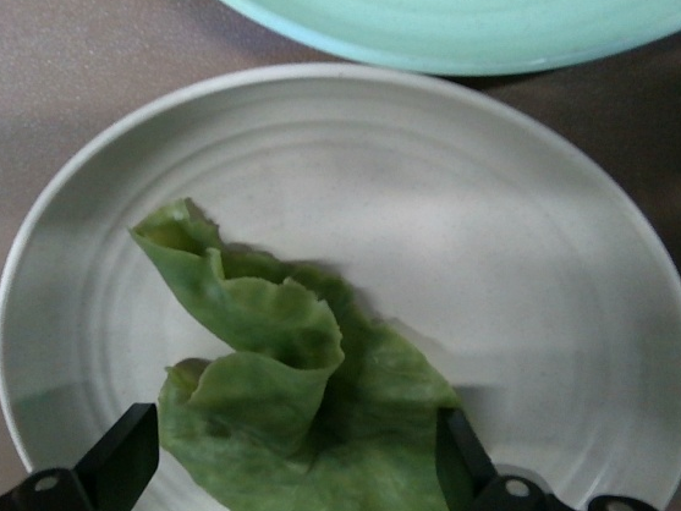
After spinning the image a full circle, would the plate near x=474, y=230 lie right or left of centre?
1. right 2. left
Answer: 1
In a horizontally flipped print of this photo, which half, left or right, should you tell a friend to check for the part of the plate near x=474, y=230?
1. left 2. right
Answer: 1
